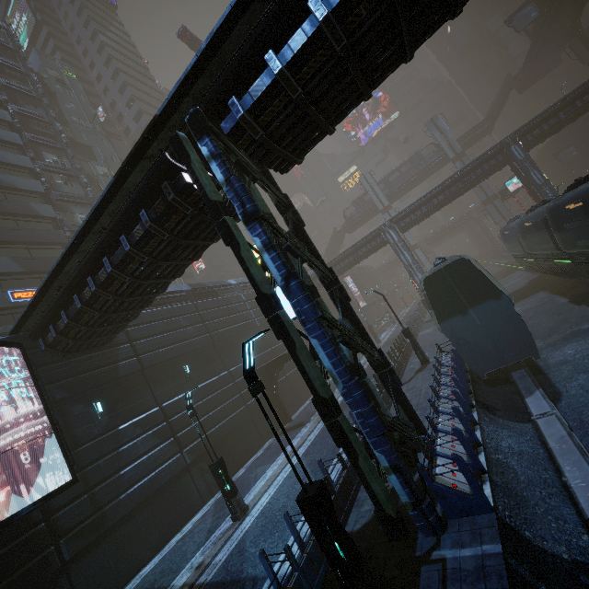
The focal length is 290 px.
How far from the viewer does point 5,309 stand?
22.1 metres

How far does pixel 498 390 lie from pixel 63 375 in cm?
1981

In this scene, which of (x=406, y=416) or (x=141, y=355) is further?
(x=141, y=355)

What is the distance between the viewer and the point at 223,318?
24703 millimetres

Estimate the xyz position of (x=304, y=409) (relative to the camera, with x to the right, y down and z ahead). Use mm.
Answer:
(817, 9762, 24891)

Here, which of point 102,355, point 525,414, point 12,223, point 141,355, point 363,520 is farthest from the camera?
point 12,223

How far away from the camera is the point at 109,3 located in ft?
191

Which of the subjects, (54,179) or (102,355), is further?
(54,179)

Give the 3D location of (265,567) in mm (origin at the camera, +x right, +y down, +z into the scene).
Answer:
(-688, 6471, 6984)

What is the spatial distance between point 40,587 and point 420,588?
13500 mm

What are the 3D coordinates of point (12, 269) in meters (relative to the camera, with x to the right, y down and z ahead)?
(-22.54, -2.02, 23.53)

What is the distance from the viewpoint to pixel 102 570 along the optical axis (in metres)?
12.0

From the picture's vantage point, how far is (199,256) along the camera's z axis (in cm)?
1241

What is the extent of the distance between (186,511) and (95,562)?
4241 millimetres

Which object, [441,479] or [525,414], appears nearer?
[441,479]

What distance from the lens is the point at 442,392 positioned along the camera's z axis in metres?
11.3

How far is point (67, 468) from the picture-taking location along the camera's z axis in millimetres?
12273

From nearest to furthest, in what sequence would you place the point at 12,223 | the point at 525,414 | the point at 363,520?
the point at 363,520 → the point at 525,414 → the point at 12,223

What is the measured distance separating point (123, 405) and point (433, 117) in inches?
2398

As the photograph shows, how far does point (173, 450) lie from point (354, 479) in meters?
11.1

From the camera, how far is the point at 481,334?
12.2 metres

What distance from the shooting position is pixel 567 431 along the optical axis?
7.70m

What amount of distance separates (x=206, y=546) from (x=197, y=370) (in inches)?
410
